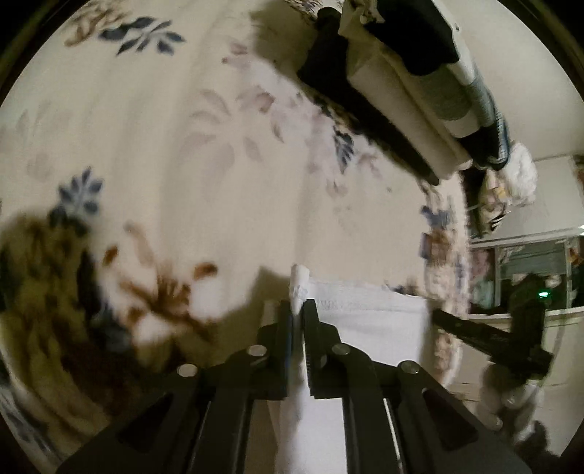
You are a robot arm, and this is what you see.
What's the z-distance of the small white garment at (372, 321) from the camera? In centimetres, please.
18.2
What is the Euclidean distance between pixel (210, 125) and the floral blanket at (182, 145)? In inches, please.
1.0
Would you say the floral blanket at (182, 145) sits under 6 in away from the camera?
yes
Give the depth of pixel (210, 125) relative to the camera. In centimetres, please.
12.2
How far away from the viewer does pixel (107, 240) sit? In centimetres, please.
8.2
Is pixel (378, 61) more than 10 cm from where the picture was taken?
yes
